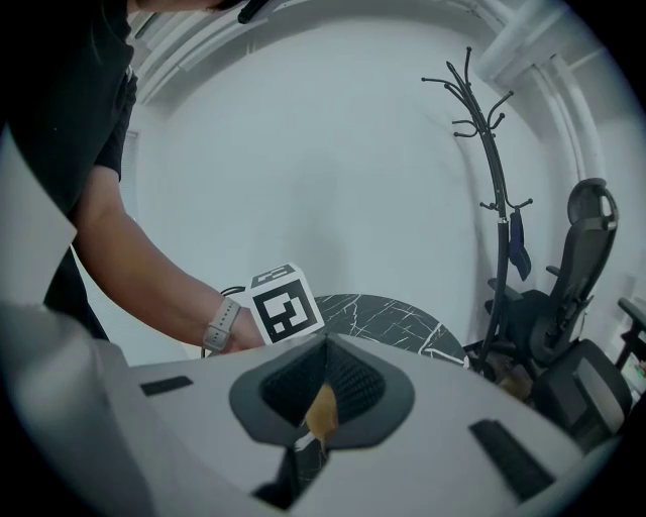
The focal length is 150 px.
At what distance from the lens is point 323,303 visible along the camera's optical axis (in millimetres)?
704

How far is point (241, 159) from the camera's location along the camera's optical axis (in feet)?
2.414

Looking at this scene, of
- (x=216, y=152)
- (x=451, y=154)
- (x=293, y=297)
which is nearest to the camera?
(x=293, y=297)

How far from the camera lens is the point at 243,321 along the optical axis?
0.508ft

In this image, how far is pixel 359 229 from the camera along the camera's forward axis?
75.3cm

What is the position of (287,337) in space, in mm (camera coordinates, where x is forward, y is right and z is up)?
(143, -40, -80)

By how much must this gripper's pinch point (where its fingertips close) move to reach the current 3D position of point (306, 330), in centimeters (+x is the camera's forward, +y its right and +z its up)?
(4.4, -1.4, -2.2)

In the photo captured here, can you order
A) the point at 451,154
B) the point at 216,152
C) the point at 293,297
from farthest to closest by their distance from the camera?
1. the point at 216,152
2. the point at 451,154
3. the point at 293,297

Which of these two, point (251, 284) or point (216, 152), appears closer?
point (251, 284)

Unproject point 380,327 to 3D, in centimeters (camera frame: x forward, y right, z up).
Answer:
(46.0, 17.7, -22.5)

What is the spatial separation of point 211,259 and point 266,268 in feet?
1.368

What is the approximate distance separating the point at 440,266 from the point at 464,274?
0.622ft

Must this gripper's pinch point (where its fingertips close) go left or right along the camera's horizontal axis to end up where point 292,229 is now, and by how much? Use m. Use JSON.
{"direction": "left", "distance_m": 0.171}

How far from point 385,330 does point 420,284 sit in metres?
0.493

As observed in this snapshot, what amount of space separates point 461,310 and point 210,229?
1.699 m

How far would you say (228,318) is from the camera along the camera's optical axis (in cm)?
14.8

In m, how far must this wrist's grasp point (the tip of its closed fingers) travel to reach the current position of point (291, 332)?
0.053

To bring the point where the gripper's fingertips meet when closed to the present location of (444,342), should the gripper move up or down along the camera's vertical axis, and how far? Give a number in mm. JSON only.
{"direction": "down", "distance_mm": 171}

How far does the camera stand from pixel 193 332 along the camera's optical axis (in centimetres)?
13.8

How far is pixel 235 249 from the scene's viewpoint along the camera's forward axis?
0.834 metres

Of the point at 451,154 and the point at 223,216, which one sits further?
the point at 223,216

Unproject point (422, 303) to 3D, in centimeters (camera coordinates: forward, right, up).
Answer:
(80.2, 57.3, -26.4)

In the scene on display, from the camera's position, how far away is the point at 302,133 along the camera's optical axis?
673 mm

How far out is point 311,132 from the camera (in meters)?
0.667

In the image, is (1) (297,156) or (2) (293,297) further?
(1) (297,156)

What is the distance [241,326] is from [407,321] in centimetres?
48.8

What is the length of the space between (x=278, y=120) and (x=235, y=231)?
692 mm
